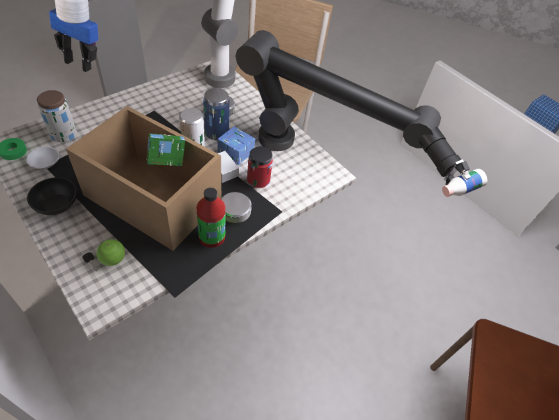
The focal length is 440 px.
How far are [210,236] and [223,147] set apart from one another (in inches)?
12.80

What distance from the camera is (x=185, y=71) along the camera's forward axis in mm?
1539

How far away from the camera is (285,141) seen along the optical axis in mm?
1319

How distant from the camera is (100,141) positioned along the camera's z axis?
3.605 ft

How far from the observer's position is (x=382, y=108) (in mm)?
1202

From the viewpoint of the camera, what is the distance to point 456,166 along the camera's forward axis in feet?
3.804

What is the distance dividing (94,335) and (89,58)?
27.35 inches

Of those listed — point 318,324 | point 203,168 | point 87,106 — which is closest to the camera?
point 203,168

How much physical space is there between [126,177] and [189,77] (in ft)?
1.630

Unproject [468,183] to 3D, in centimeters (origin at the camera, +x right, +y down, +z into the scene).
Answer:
(49.3, -6.8, 114.6)

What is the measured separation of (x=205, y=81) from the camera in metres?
1.507

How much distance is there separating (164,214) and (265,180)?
0.333 metres

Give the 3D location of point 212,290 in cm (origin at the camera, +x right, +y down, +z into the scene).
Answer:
(-31.3, 37.2, 204.1)

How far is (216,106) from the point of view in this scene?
4.055 ft

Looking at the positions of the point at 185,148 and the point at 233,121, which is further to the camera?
the point at 233,121

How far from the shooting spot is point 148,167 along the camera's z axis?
1238 mm

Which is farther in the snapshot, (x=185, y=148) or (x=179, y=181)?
(x=179, y=181)
